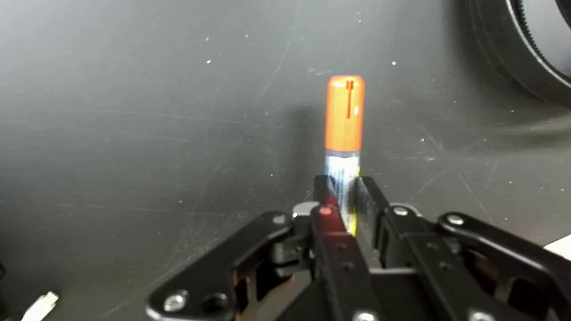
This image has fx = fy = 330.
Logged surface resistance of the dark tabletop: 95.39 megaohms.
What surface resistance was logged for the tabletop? The logged surface resistance of the tabletop is 95.39 megaohms.
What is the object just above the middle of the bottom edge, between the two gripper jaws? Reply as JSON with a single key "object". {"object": "marker pen"}
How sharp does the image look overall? Slightly soft and grainy
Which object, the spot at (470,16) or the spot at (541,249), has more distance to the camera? the spot at (470,16)
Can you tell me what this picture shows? A black robotic gripper is positioned around a marker with an orange cap on a scuffed dark surface, with a round black object partly visible in the top right corner.
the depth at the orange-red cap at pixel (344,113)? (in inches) 6.3 inches
